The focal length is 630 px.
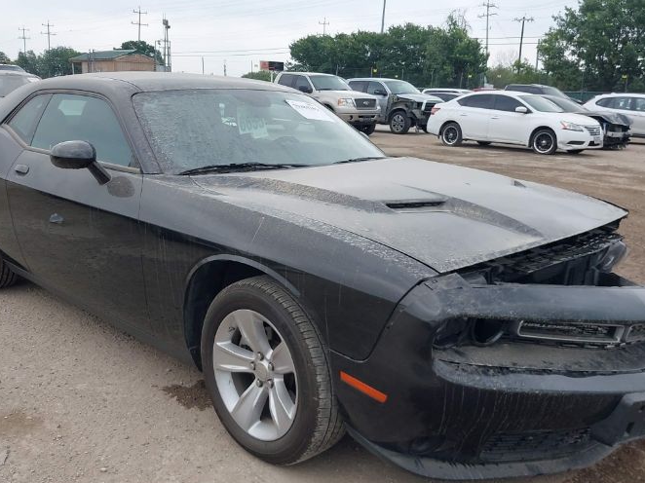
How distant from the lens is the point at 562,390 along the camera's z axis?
2049 millimetres

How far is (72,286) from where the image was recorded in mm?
3472

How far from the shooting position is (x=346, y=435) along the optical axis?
2.76 m

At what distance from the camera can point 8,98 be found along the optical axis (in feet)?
14.3

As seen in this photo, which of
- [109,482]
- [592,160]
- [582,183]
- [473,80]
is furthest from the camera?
[473,80]

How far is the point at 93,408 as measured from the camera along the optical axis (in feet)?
9.73

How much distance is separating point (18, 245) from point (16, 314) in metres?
0.55

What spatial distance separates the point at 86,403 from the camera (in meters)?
3.01

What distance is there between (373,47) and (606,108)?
49.7 metres

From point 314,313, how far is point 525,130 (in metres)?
14.2

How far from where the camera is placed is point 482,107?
53.0 ft

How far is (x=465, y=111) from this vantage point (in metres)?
16.4

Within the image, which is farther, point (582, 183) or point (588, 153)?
point (588, 153)

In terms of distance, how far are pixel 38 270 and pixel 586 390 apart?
3.07 metres

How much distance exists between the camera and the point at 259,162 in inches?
129

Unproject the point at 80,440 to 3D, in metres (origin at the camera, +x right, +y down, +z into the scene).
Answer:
(-1.04, 0.86, 2.69)

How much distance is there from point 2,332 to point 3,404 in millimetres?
960

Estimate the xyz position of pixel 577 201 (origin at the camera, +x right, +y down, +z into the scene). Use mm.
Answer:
(1261, -200, 3150)

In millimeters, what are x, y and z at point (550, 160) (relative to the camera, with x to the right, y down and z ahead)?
(4925, -1751, 13728)

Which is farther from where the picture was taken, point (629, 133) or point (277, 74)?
point (277, 74)

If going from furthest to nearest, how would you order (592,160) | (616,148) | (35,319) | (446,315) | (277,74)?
(277,74)
(616,148)
(592,160)
(35,319)
(446,315)

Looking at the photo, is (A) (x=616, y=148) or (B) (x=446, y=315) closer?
(B) (x=446, y=315)

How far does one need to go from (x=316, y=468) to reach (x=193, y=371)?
1086 millimetres
